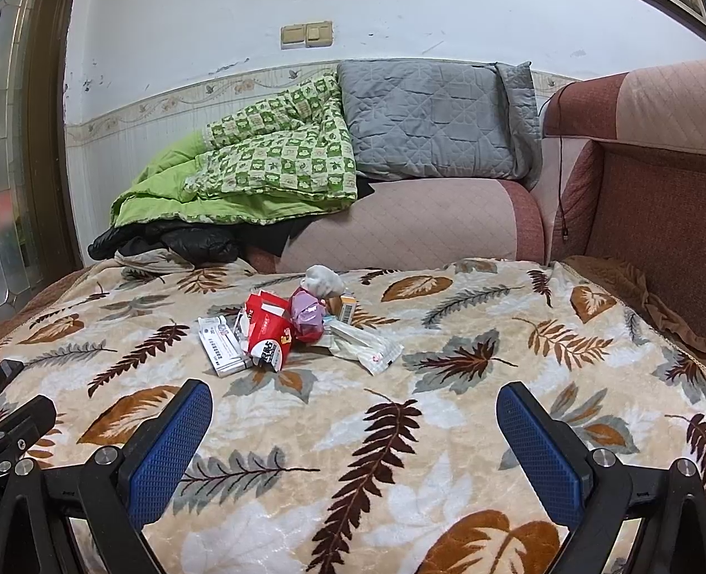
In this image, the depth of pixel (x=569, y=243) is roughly 808 millimeters.
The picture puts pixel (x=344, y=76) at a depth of 851 millimeters.
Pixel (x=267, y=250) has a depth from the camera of 849 millimeters.
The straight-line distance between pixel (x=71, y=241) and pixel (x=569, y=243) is 1775 millimeters.
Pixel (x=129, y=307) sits 597 millimeters from the camera.
